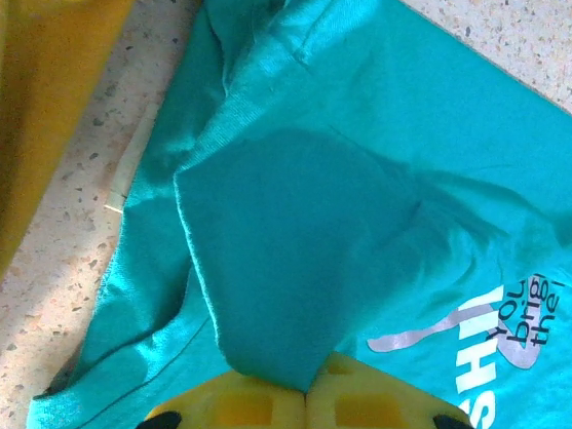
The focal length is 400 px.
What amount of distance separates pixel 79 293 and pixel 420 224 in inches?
5.52

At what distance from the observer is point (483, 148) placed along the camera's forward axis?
0.206 meters

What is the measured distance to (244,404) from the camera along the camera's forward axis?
0.071 metres

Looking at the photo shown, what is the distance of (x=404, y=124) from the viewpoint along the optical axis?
0.604ft

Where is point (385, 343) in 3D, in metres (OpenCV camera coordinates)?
(0.050, 0.065, 0.197)

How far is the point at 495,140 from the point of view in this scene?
0.208 meters

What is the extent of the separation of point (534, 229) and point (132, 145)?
0.706ft

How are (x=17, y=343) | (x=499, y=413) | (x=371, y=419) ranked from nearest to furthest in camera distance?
(x=371, y=419), (x=17, y=343), (x=499, y=413)

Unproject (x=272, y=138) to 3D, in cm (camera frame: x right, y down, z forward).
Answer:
(-0.5, -2.9, 15.4)

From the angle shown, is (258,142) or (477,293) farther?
(477,293)

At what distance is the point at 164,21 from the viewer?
0.459ft

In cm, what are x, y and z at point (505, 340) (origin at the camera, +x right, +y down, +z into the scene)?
(13.3, 7.6, 23.4)

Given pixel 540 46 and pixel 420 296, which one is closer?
pixel 420 296

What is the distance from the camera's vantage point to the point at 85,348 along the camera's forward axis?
14.0 centimetres

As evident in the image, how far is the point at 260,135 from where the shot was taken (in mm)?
151

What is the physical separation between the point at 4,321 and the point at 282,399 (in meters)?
0.115

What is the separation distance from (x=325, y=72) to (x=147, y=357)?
12.8cm

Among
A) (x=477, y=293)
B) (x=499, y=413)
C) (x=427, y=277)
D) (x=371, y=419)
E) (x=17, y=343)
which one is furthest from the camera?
(x=499, y=413)

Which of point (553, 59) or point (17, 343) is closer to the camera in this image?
point (17, 343)

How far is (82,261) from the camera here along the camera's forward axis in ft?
0.462

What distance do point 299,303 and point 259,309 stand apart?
0.013m

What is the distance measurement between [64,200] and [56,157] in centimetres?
3.8

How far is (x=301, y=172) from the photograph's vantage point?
15.6cm
